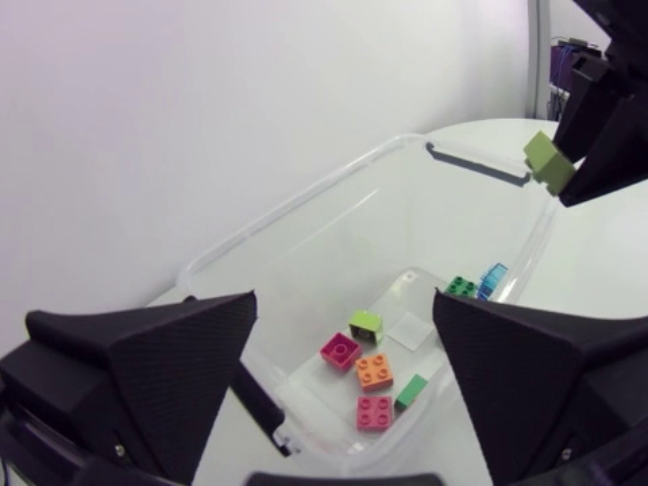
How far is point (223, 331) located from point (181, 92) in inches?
15.62

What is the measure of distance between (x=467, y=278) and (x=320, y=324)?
0.628 ft

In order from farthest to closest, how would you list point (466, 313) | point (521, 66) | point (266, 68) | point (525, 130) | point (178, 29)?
point (521, 66)
point (525, 130)
point (266, 68)
point (178, 29)
point (466, 313)

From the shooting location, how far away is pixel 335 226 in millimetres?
291

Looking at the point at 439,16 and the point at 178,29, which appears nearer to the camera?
the point at 178,29

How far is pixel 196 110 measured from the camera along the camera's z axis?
15.09 inches

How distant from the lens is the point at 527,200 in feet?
0.796

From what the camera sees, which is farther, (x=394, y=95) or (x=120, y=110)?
(x=394, y=95)

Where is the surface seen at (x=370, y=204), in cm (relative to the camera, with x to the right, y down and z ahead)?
(4.8, -4.0, 31.3)

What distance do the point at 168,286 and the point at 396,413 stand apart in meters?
0.407

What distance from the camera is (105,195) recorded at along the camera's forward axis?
0.346 meters

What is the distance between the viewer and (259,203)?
53.0 cm

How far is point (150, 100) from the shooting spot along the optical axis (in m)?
0.333

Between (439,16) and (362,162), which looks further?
(439,16)

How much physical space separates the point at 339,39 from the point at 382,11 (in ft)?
0.475

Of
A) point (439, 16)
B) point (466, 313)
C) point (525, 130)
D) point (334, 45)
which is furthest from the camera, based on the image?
point (525, 130)

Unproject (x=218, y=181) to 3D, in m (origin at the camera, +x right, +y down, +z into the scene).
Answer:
(-0.170, -0.095, 0.461)

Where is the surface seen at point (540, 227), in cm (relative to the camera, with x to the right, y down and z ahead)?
(14.8, -0.8, 17.2)

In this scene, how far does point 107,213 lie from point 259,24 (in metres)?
0.360

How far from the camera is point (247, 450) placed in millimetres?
257

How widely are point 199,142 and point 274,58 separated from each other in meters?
0.179

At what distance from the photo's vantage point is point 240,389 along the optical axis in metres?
0.130

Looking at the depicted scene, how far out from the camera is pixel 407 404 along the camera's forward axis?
0.778ft
